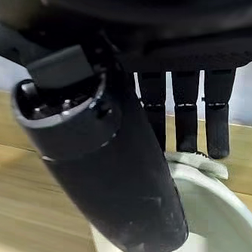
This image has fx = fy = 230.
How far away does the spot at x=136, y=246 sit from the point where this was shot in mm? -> 84 millimeters
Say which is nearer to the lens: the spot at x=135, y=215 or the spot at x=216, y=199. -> The spot at x=135, y=215
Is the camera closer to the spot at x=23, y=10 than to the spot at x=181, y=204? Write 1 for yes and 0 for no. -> 1
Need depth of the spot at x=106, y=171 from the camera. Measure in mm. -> 64 millimeters
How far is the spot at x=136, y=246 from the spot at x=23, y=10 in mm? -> 81 millimeters
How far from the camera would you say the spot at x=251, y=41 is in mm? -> 54 millimeters
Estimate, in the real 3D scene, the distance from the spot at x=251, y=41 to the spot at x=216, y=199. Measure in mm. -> 96 millimeters
